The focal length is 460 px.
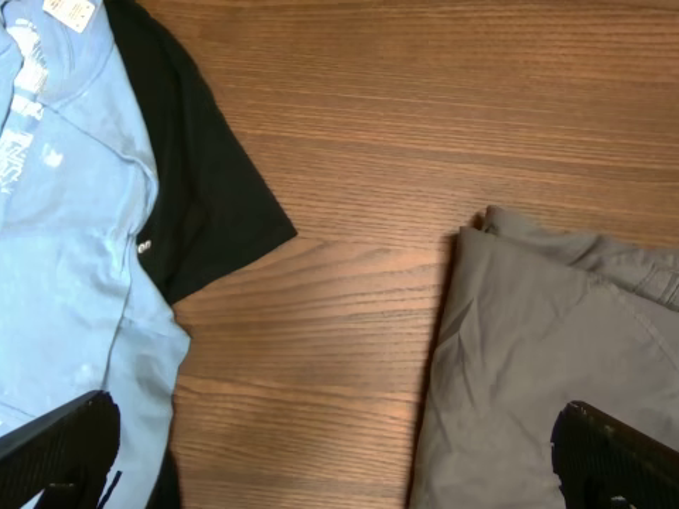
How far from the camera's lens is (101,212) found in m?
0.358

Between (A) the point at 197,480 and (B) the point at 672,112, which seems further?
(B) the point at 672,112

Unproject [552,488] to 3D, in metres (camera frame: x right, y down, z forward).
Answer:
(0.163, 0.179, 0.348)

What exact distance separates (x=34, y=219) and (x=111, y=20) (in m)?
0.184

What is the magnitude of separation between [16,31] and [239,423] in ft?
1.238

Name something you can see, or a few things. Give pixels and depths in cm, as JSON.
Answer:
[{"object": "light blue shirt", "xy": [13, 255], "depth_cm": 34.6}, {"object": "black shirt", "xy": [204, 184], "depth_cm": 39.0}]

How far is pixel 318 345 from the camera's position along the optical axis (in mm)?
381

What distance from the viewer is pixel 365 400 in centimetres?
37.6

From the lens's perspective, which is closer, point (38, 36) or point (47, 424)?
point (47, 424)

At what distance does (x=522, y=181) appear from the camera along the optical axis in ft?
1.332

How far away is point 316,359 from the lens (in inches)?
14.94

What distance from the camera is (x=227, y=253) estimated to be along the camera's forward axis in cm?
38.6

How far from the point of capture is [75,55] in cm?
38.6

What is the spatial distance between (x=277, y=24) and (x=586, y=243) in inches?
12.96

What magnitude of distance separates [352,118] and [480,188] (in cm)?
12.9

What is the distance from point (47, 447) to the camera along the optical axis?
7.2cm

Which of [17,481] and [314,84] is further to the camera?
[314,84]

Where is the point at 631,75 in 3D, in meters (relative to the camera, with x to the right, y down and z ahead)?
(0.272, -0.166, 0.423)
